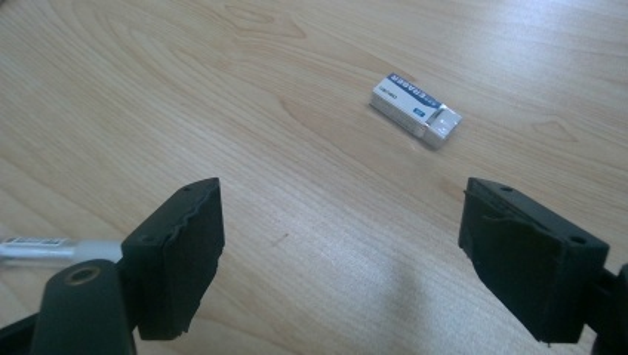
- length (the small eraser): 42 mm.
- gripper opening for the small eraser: 19 mm.
